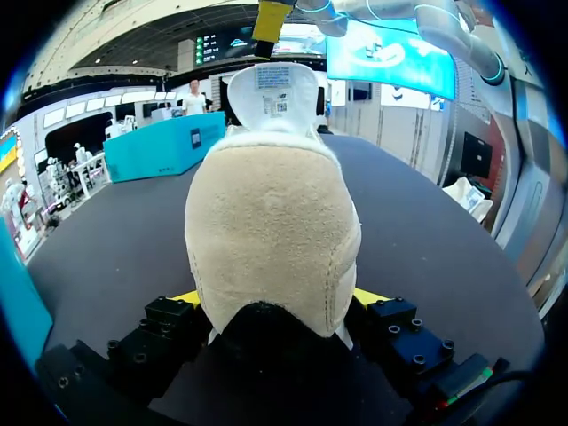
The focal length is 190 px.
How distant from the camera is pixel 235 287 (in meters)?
0.06

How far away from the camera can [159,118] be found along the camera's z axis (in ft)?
16.73

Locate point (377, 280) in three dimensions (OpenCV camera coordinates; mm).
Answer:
(86, 57, 147)

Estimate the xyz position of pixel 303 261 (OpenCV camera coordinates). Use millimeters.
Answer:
(7, 15, 62)

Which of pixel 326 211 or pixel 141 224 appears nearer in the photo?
pixel 326 211

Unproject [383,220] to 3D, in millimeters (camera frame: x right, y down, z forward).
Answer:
(138, 4, 228)

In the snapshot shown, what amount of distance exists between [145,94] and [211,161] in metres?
8.00

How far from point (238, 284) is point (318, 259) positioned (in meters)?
0.03

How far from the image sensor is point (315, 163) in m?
0.06

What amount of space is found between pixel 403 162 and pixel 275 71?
57.7 cm

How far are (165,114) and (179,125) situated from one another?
7.29m

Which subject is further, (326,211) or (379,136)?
(379,136)

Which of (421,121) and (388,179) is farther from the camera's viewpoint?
(421,121)

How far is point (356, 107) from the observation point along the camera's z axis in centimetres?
490.7

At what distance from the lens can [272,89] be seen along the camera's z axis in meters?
0.10

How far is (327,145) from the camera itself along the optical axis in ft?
2.08

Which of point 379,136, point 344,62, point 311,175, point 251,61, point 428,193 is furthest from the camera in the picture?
point 251,61

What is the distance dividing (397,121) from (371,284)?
4594 mm

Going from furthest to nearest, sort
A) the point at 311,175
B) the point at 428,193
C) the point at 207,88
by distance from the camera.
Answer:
the point at 207,88, the point at 428,193, the point at 311,175

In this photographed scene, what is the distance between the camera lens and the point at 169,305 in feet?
0.23

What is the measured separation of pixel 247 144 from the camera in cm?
6.0

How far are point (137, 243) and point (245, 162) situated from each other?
220mm

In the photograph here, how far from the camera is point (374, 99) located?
3943mm
